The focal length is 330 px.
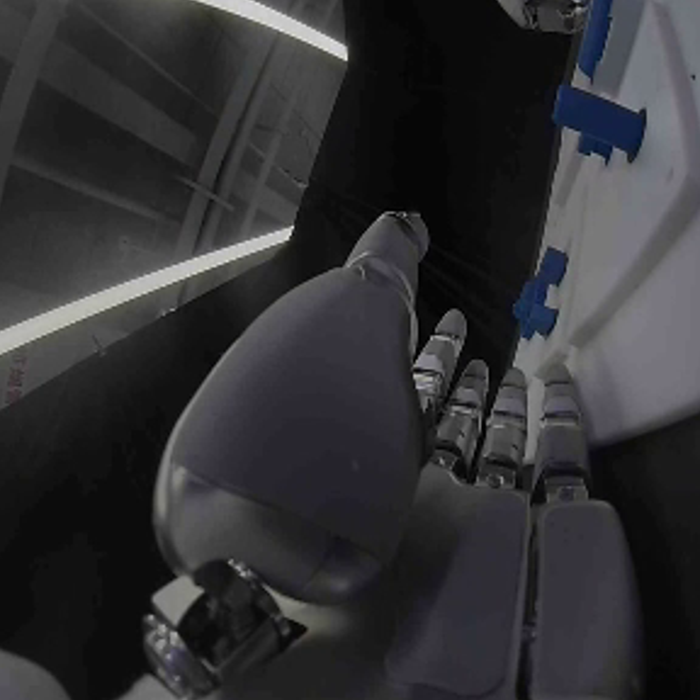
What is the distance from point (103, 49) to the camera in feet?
4.26

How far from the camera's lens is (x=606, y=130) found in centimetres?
8.7

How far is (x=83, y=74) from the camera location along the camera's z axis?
1272 mm

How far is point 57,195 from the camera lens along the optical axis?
1.48 metres
